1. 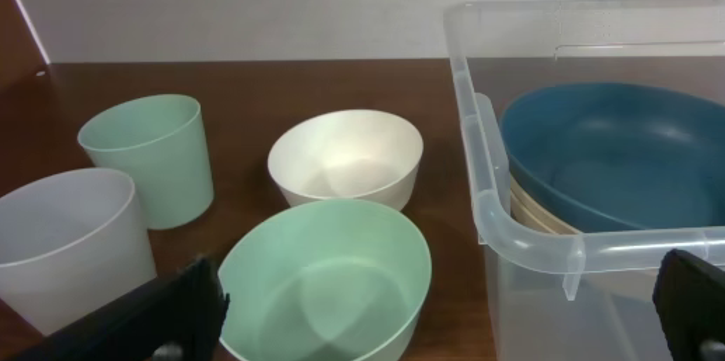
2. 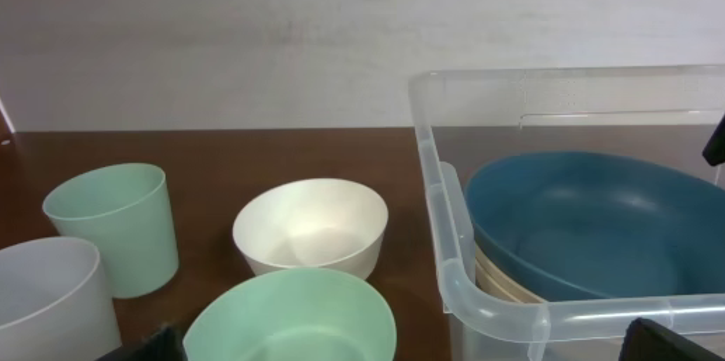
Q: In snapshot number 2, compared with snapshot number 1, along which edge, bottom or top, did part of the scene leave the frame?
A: bottom
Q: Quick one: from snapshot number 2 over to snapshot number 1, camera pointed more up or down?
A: down
